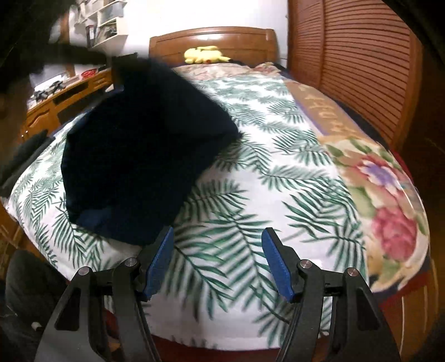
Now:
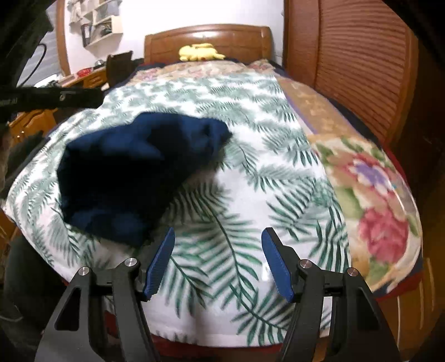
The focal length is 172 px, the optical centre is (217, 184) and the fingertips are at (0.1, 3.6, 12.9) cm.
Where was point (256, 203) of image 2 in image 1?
[273, 202]
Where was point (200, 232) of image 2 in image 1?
[217, 232]
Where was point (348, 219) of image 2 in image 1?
[363, 218]
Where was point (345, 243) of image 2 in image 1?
[360, 241]
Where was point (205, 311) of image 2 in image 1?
[225, 313]
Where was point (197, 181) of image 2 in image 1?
[211, 180]
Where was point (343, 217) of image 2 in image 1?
[358, 215]
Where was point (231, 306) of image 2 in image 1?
[252, 307]
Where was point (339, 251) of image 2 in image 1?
[356, 249]
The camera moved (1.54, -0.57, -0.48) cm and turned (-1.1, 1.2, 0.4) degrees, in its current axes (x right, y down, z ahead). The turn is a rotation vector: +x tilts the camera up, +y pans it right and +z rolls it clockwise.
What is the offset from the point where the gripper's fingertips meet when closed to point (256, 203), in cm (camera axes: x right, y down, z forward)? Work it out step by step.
Match in image 1: (273, 202)
Lens distortion: too large to triangulate
Estimated depth ~ 21.7 cm
Right of the camera ~ 5.1 cm
Down from the camera ~ 2.5 cm
Offset = (right, down, depth) - fingertips = (5.1, 2.5, 21.7) - (0.1, 3.6, 12.9) = (5.0, -1.1, 8.8) cm
Between the fingers? no
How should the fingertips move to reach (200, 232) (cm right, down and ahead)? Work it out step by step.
Match in image 1: (217, 232)
Lens distortion: small
With the camera's turn undone = (217, 232) rotated by (1.1, -1.2, -0.4) degrees = (214, 228)
Parallax in x = 214 - 200 = 14 px
Pixels from centre = 214 - 217 = -3 px
Depth = (focal length * move right - pixels from centre * move ahead) / parallax = (172 * 1.54 - (-3) * (-0.48)) / 14 = (264.88 - 1.44) / 14 = 263.44 / 14 = 18.8 cm
Right of the camera ~ -2.0 cm
Down from the camera ~ 5.5 cm
Offset = (right, down, depth) - fingertips = (-2.0, 5.5, 18.8) - (0.1, 3.6, 12.9) = (-2.1, 1.9, 5.9) cm
Between the fingers? no
